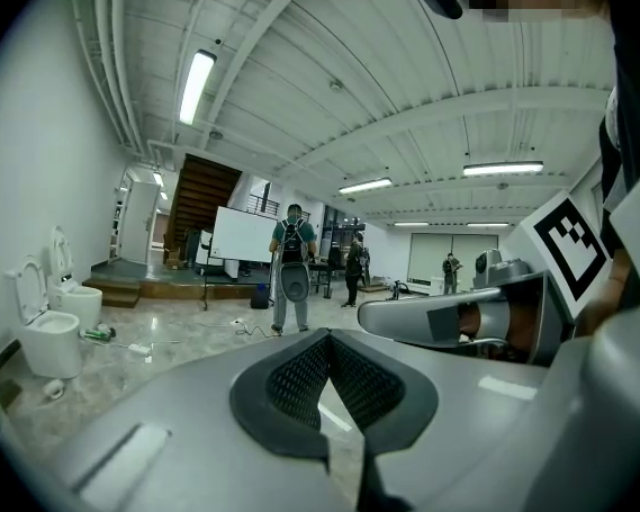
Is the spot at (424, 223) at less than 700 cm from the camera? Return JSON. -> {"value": true}
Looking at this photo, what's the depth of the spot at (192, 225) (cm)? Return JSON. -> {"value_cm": 420.3}
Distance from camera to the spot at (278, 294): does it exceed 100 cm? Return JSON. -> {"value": true}
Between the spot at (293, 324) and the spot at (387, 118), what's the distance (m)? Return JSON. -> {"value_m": 3.136}
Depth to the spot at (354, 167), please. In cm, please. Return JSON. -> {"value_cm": 298.2}
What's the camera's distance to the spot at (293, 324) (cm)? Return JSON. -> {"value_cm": 250.8}
